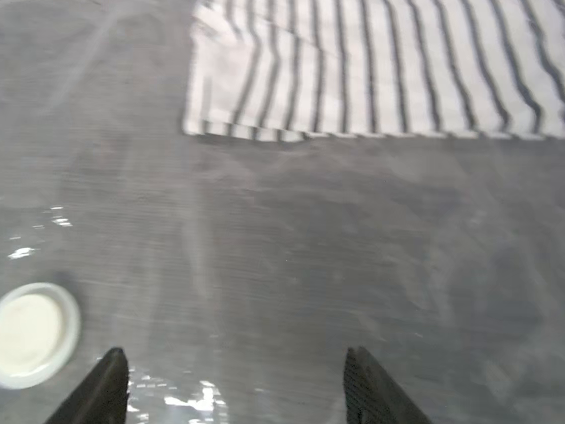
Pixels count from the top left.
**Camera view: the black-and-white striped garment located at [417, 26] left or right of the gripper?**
right

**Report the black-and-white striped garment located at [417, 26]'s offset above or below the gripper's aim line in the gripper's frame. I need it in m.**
up: 0.066

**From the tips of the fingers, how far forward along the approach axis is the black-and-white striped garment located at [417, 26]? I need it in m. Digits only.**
0.198

